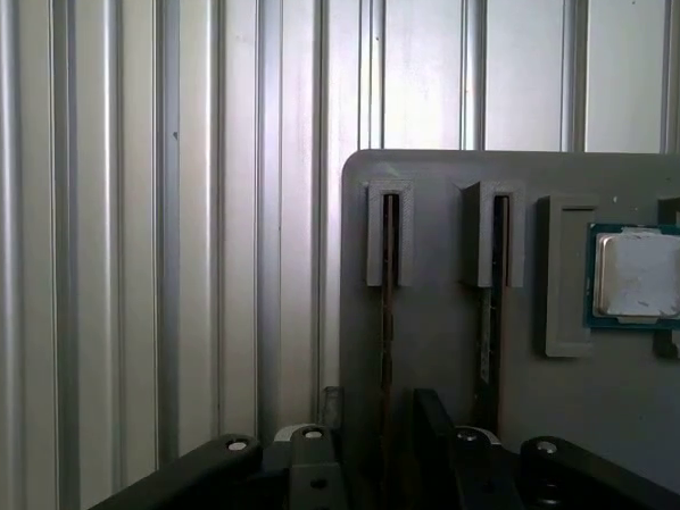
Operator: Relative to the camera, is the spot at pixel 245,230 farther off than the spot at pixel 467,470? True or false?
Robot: True
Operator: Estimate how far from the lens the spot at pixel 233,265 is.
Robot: Around 17.3 centimetres
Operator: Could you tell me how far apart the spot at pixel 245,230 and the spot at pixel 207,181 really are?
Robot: Around 2.4 centimetres
